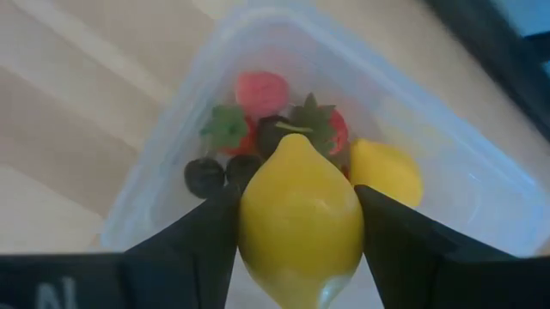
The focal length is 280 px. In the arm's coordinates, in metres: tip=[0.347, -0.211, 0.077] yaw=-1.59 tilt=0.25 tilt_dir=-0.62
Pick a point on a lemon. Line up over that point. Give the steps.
Lemon: pixel (300, 217)
Spot straight below the gripper: (301, 201)
Gap right in the picture: about -0.006 m
Gap up in the picture: about 0.004 m
Picture right, in the arm's axes = (cos(yaw), sin(yaw)) = (cos(-1.59), sin(-1.59)) = (-0.019, -1.000)
Picture up, in the arm's axes = (-sin(yaw), cos(yaw)) = (1.000, -0.019)
Move = gap right * picture right + gap up * picture up = -0.006 * (-0.019, -1.000) + 0.004 * (1.000, -0.019) = (0.004, 0.006) m
Goal = tip + move = (0.347, -0.211) + (0.004, 0.006) = (0.351, -0.205) m
Length of the move = sqrt(0.004^2 + 0.006^2) = 0.007 m
Lined up already (within 0.02 m)? 0.007 < 0.02, so yes
